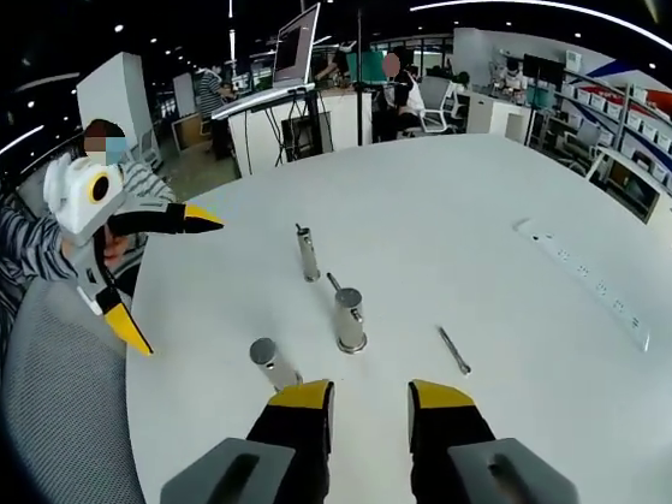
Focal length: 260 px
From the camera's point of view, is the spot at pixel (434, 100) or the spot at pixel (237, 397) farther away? the spot at pixel (434, 100)
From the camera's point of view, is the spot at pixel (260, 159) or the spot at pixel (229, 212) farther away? the spot at pixel (260, 159)
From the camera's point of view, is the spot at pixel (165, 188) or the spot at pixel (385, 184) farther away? the spot at pixel (165, 188)
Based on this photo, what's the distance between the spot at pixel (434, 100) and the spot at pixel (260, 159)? ~167.9cm
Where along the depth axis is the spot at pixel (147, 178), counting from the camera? ~79.9cm
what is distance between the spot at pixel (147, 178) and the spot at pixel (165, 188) ~9.8cm
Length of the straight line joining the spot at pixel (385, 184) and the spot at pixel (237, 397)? ~40.4cm
